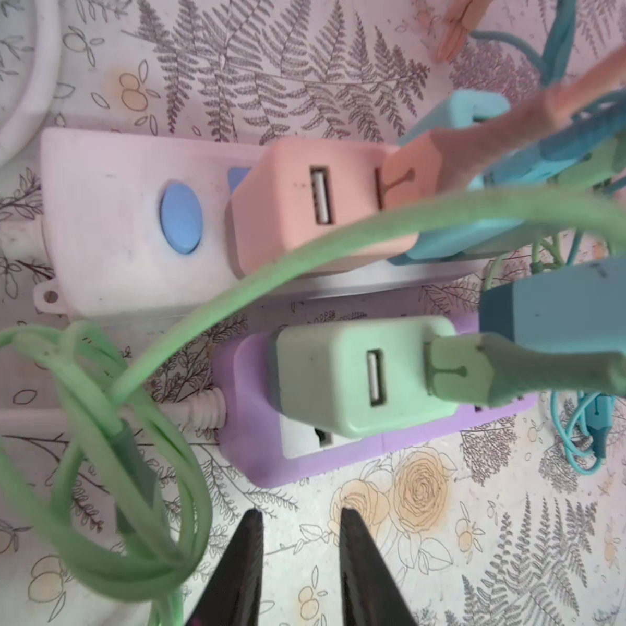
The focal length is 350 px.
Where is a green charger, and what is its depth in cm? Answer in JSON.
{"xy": [347, 374], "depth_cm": 7.9}
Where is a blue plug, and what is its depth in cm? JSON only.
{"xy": [577, 309], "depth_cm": 9.5}
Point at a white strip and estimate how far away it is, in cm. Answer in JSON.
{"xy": [110, 228], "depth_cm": 10.0}
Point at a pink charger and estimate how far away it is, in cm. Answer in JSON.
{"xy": [305, 199], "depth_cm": 7.7}
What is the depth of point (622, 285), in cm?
8.7
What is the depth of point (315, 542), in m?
0.155
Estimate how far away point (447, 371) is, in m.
0.080
